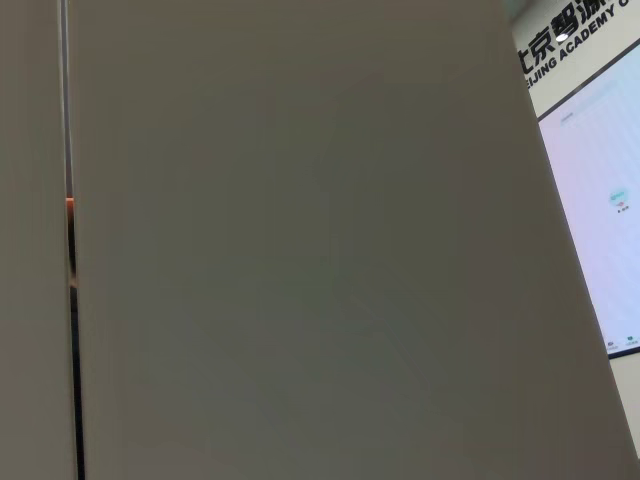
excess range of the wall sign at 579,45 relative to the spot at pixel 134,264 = 5.377 m
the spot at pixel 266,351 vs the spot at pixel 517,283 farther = the spot at pixel 517,283
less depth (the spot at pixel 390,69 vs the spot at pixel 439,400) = the spot at pixel 439,400
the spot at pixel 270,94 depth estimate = 0.441 m
